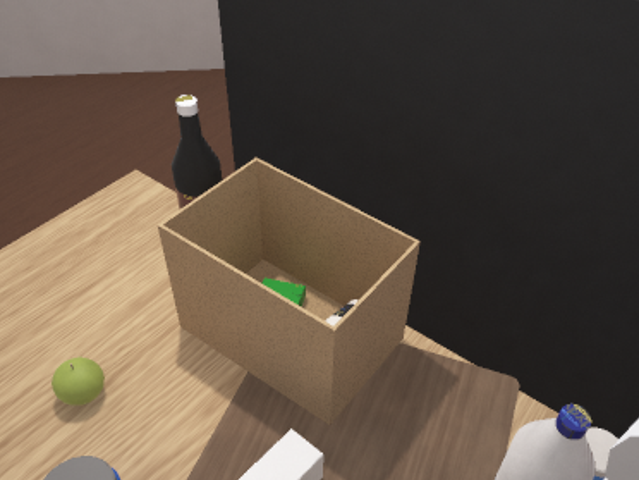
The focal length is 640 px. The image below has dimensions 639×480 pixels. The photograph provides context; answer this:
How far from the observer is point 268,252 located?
1.14 meters

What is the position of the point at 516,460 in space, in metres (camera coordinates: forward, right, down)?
(0.631, 0.201, 0.225)

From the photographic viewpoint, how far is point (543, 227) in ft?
3.67

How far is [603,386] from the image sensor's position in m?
1.23

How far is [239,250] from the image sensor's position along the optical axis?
108.8 centimetres

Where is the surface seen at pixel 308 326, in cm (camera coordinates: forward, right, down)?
(80.5, -1.3, 10.8)

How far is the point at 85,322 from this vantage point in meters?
1.06

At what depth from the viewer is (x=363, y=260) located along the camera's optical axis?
38.79 inches

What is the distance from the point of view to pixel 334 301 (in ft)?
3.58

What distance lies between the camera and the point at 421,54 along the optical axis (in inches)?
43.04

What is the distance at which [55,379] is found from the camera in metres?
0.92

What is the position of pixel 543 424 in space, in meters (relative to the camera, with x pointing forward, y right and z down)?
(0.623, 0.226, 0.186)
